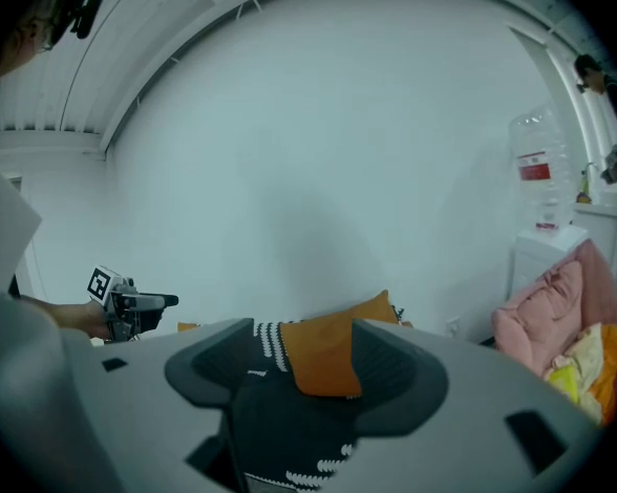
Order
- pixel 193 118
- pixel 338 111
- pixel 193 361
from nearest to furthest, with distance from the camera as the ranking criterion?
pixel 193 361 < pixel 338 111 < pixel 193 118

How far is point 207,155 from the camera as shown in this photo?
27.61 inches

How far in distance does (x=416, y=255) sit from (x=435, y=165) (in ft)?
1.284

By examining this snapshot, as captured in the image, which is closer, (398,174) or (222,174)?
(398,174)

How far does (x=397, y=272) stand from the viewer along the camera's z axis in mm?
651

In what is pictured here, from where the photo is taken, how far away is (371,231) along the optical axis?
24.93 inches

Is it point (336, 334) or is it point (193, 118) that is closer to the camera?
point (336, 334)

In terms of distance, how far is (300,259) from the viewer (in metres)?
0.721

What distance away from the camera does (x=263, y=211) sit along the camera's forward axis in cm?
70.1

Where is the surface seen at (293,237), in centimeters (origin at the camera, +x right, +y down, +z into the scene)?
(-6.8, -4.0, 70.3)

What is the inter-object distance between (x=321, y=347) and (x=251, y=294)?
466 mm

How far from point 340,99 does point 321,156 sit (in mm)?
279

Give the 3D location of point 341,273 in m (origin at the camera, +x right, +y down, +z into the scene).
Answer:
(0.149, 0.120, 0.700)

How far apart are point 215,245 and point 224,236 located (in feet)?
0.287

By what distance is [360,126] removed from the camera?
537mm

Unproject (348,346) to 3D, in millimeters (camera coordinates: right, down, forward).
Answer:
(154, 377, 534)

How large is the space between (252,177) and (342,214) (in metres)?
0.445

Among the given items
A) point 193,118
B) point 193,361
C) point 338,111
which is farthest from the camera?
point 193,118

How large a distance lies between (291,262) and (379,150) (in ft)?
2.021

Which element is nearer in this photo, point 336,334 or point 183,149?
point 336,334

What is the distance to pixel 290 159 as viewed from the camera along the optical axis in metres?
0.625

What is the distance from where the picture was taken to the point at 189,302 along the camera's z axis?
3.178 ft

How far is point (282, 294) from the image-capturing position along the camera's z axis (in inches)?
30.89
